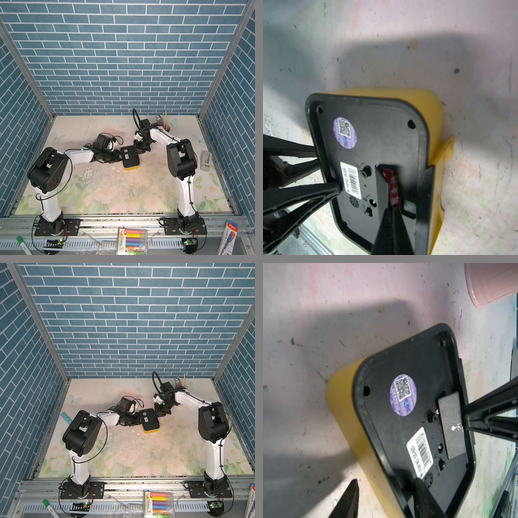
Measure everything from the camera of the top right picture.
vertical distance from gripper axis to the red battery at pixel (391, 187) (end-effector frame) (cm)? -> 1.8 centimetres up
